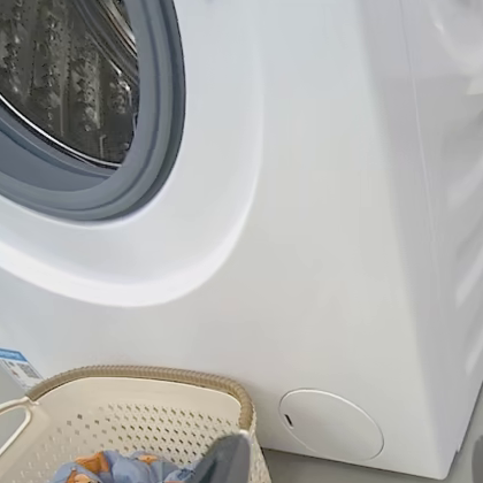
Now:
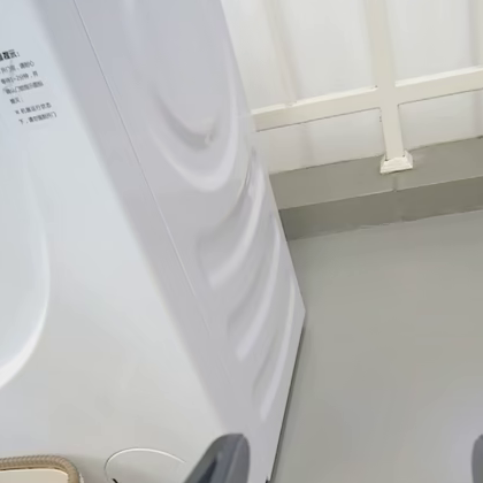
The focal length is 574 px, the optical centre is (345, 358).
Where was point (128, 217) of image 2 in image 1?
[377, 97]
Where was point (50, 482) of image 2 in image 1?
[221, 405]
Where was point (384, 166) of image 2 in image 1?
out of view
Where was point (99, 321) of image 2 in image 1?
[310, 236]
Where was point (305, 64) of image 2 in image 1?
out of view
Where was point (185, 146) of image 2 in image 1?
[453, 6]
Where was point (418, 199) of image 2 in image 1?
out of view
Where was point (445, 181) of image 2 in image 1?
out of view
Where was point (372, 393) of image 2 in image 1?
out of view
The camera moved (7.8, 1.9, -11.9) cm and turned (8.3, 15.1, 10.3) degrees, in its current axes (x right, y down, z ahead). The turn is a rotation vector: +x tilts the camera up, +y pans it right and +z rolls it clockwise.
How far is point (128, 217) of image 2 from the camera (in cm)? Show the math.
Match in image 1: (377, 97)
Lens distortion: small
With the camera's turn undone = (377, 97) rotated by (-8.3, -15.1, -10.3) degrees = (188, 198)
Parallax in x = 188 - 128 = 60 px
Pixels from centre = 188 - 345 = -157 px
Depth = (focal length * move right - pixels from centre * move ahead) / parallax = (574 * 7.8 - (-157) * (-11.9)) / 60 = (4477.2 - 1868.3) / 60 = 2608.9 / 60 = 43.5 cm
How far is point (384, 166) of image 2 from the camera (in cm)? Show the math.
Match in image 1: out of view, so can't triangulate
Depth by eye ≈ 119.9 cm
